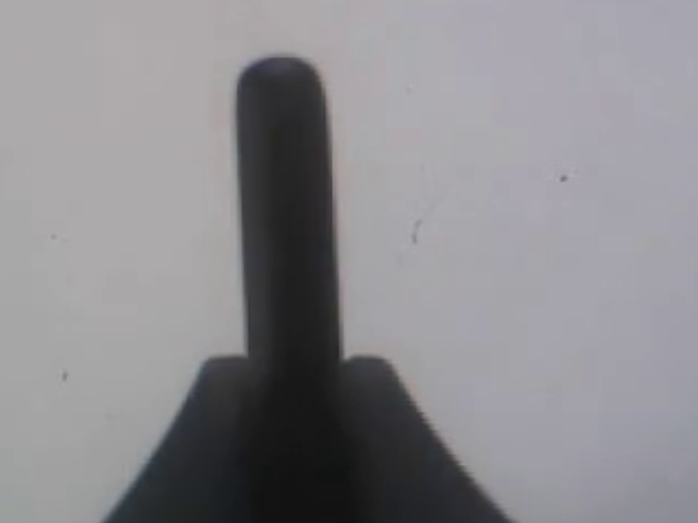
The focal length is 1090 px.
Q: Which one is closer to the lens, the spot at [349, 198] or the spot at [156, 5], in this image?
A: spot at [349, 198]
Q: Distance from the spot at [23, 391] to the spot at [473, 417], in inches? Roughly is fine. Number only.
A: 6
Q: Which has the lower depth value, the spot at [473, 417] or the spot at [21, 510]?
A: spot at [473, 417]
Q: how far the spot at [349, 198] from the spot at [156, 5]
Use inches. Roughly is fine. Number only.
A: 4
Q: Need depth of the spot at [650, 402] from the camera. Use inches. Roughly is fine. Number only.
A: 9
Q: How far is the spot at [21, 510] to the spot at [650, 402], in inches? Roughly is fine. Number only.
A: 7
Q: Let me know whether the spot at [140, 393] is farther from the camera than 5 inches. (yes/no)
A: yes
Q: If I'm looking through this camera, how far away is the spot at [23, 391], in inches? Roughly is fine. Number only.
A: 13
